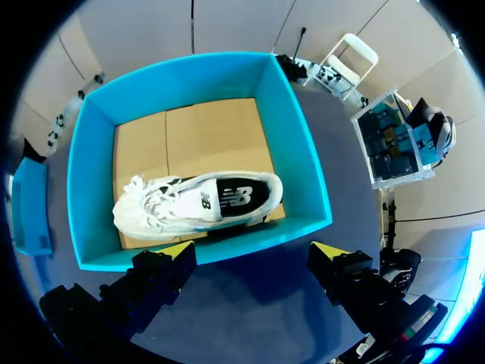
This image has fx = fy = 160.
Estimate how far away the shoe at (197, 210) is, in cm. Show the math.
Physical size ≈ 7.0 cm
Edges: (196, 176), (199, 231)
Size in the image = √((199 − 196)² + (231 − 176)²) = 55 px
Depth = focal length × physical size / size in the image = 160 × 7.0 / 55 = 20.4 cm
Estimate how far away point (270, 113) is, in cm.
28.2
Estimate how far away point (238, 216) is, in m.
0.202
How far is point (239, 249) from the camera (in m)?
0.157
